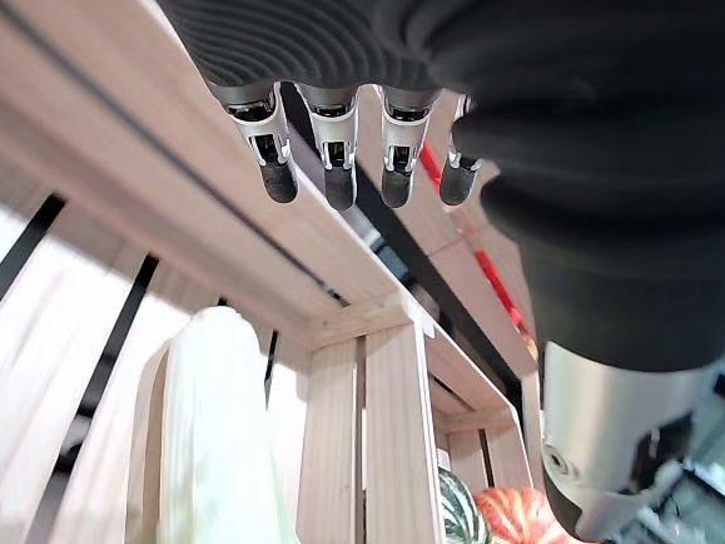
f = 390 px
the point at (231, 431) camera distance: 278 millimetres
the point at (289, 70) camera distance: 86 millimetres
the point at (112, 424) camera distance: 293 millimetres
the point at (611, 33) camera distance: 48 millimetres
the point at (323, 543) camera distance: 353 millimetres
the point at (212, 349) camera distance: 307 millimetres
